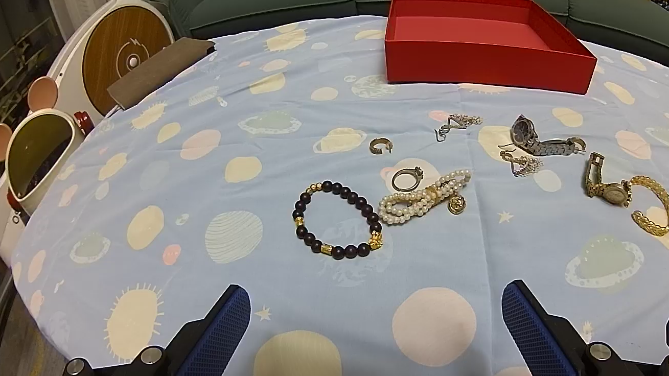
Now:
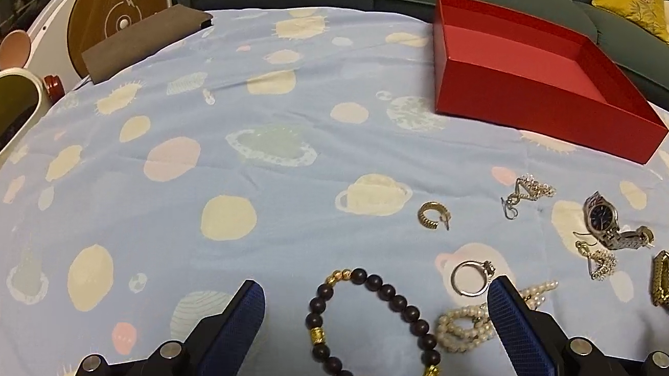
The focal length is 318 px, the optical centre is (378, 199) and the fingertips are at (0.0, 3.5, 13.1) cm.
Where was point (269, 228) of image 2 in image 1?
[270, 169]
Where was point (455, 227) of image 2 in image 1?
[396, 151]
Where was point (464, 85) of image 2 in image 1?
[403, 58]
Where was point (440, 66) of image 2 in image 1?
[386, 48]
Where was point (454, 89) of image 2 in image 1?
[397, 63]
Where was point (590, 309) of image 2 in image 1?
[513, 197]
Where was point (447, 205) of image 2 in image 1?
[390, 138]
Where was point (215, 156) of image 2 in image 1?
[231, 137]
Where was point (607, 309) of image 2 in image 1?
[531, 196]
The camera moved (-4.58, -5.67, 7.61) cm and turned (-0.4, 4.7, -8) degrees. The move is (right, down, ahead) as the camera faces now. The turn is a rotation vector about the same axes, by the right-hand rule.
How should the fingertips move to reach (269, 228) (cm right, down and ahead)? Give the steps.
Match in image 1: (270, 169)
Lens distortion: small
With the camera's turn undone = (270, 169) rotated by (0.4, -4.7, 8) degrees = (246, 149)
Disparity in y = 149 - 228 = -79 px
Pixels from centre = 149 - 199 = -50 px
Depth = (focal length * move down - pixels from centre * move ahead) / disparity = (318 * (-5.67) - (-50) * 7.61) / (-79) = (-1803.06 - (-380.5)) / (-79) = -1422.56 / (-79) = 18.0 cm
Right of the camera: about -6.5 cm
Down from the camera: about 1.7 cm
From the fingertips = (right, down, depth) - fingertips = (-6.5, 1.7, 18.0) - (0.0, 3.5, 13.1) = (-6.5, -1.8, 4.9) cm
Is that point where the fingertips would close? no
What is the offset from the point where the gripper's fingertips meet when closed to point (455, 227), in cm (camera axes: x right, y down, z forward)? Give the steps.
Match in image 1: (396, 151)
Lens distortion: small
With the camera's turn undone = (396, 151) rotated by (0.4, -4.7, 8) degrees = (377, 150)
Disparity in x = 377 - 455 = -78 px
Pixels from centre = 377 - 378 = -1 px
Depth = (focal length * move right - pixels from centre * move ahead) / disparity = (318 * (-4.58) - (-1) * 7.61) / (-78) = (-1456.44 - (-7.61)) / (-78) = -1448.83 / (-78) = 18.6 cm
Right of the camera = (x - centre x) * depth / focal length = (455 - 378) * 18.6 / 318 = 4.5 cm
Down from the camera = (y - centre y) * depth / focal length = (227 - 199) * 18.6 / 318 = 1.6 cm
From the fingertips = (right, down, depth) - fingertips = (4.5, 1.6, 18.6) - (0.0, 3.5, 13.1) = (4.5, -1.9, 5.5) cm
Is that point where the fingertips would close? no
